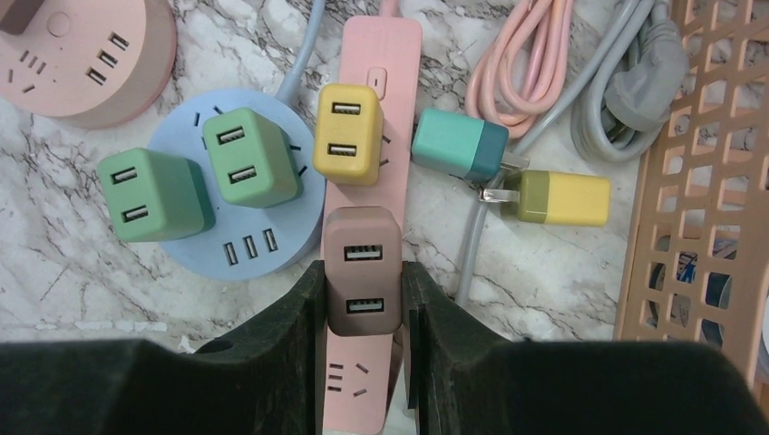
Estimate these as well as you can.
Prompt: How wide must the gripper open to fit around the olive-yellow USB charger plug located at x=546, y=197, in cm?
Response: 2.6 cm

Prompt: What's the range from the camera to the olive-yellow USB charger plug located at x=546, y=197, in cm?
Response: 19.4 cm

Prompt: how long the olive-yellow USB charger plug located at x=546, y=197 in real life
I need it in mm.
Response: 63 mm

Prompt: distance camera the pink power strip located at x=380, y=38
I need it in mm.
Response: 214 mm

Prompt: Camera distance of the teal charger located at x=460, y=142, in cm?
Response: 19.7 cm

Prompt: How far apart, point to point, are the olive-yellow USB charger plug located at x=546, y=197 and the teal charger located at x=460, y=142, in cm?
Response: 5.0 cm

